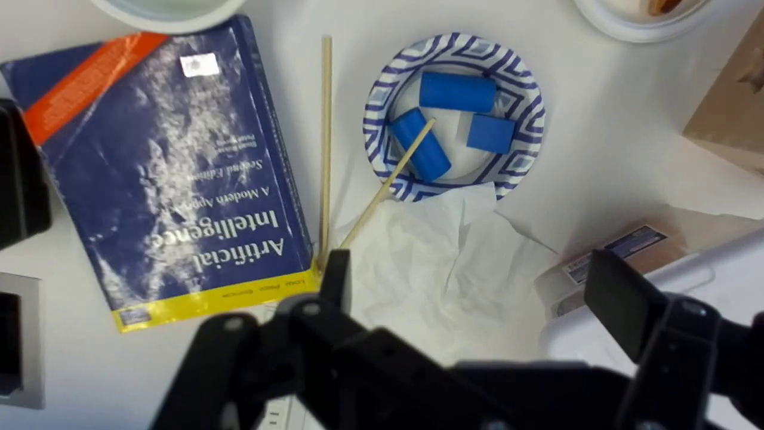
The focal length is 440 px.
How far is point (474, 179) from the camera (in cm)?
40.4
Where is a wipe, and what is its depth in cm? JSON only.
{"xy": [441, 268], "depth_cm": 44.8}
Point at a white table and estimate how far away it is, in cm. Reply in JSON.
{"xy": [573, 131], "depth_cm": 40.7}
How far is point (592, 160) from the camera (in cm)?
41.7
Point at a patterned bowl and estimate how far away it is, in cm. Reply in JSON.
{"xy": [376, 113], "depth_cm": 36.0}
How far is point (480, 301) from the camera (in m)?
0.462
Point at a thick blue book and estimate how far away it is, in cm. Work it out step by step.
Pixel: (179, 180)
Endpoints: (123, 37), (198, 316)
Size in pixels = sqrt((198 - 123)**2 + (316 - 37)**2) = 289 px
True size ~ 23.6 cm
Distance = focal length * true size / size in pixels = 440 * 23.6 / 289 = 35.9 cm
